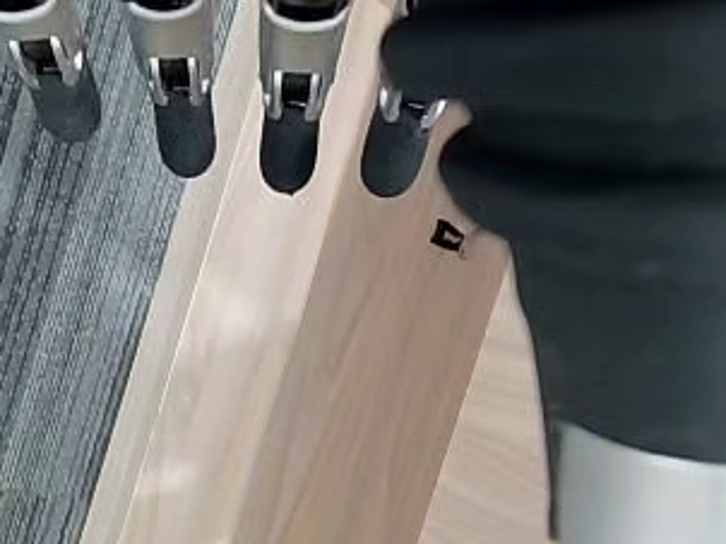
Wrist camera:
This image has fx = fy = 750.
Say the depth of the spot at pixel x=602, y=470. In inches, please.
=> 3.1 in
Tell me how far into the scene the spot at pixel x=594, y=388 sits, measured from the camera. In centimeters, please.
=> 7.6 cm
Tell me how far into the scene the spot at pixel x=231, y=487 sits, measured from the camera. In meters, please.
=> 0.600 m
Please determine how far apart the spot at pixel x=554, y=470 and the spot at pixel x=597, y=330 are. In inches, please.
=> 0.9 in
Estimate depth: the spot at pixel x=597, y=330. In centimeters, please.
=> 7.2 cm
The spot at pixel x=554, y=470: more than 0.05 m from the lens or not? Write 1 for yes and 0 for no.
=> 1
